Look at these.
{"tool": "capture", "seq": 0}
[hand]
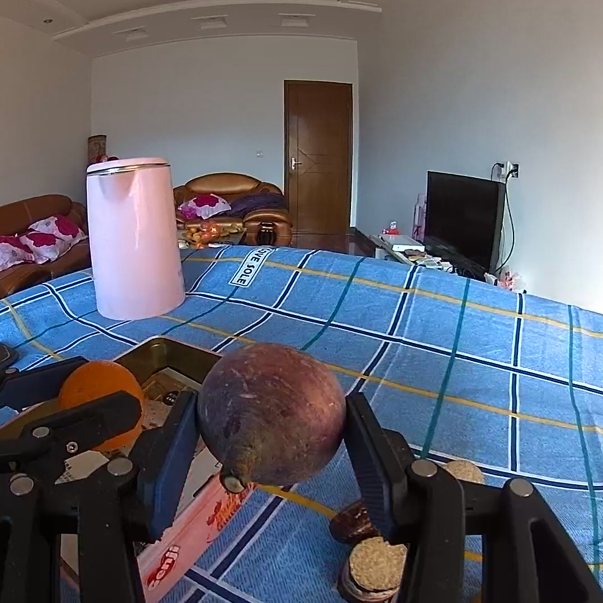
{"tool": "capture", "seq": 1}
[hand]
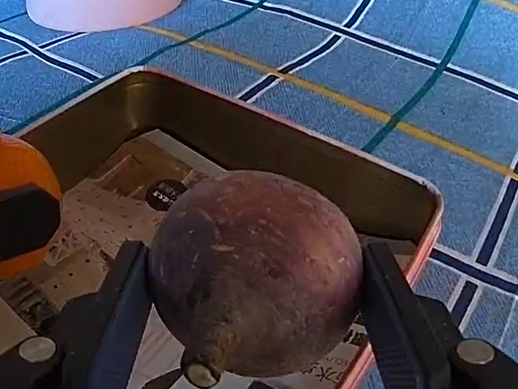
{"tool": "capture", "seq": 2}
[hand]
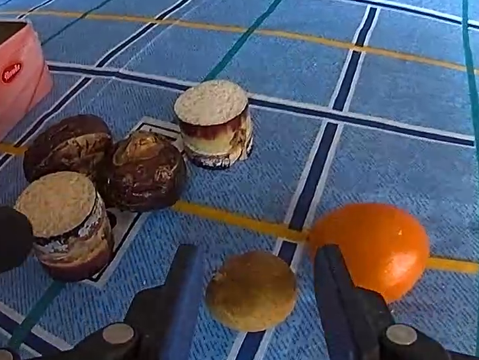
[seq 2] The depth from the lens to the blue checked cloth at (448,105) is 21.5 centimeters.
